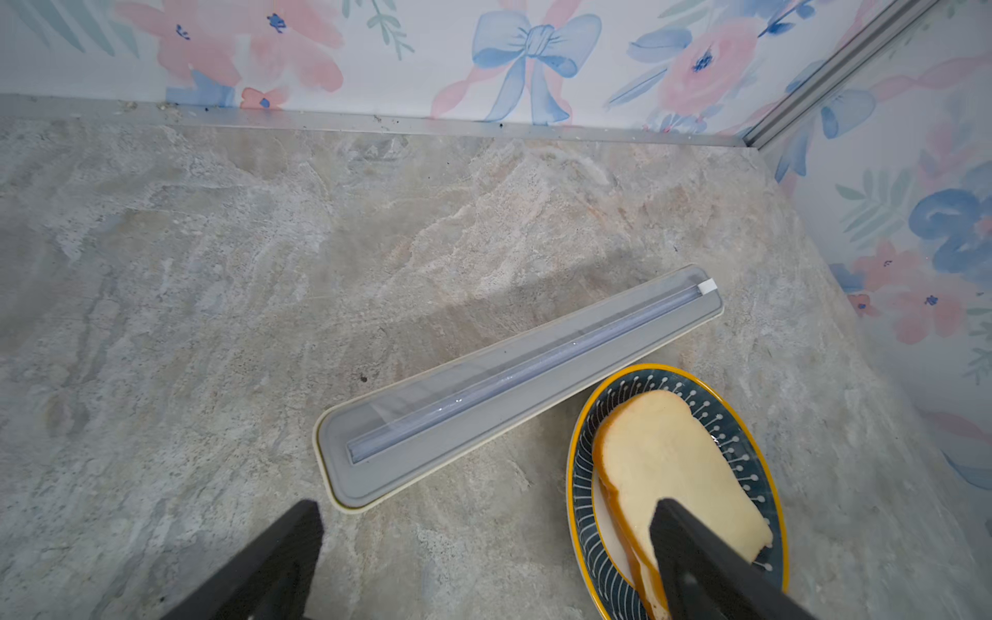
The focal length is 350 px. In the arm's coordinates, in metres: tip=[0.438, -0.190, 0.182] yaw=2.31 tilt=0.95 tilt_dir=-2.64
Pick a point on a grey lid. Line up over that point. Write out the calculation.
Grey lid: pixel (515, 376)
Going straight down, the gripper lands at: (414, 499)
Offset right in the picture ~ 0.053 m
Offset up in the picture ~ 0.068 m
Picture right, in the arm's axes = (cos(yaw), sin(yaw)) = (cos(2.31), sin(2.31)) = (-0.674, 0.739)
Picture up, in the arm's axes = (-sin(yaw), cos(yaw)) = (-0.739, -0.674)
Move = offset right * picture right + offset up * picture up = 0.053 * (-0.674, 0.739) + 0.068 * (-0.739, -0.674) = (-0.086, -0.007) m
Target = tip + move = (0.438, -0.190) + (-0.086, -0.007) = (0.352, -0.197) m
Length of the move = sqrt((-0.086)**2 + (-0.007)**2) = 0.086 m
Lined up already (within 0.02 m)? 0.086 >= 0.02, so no
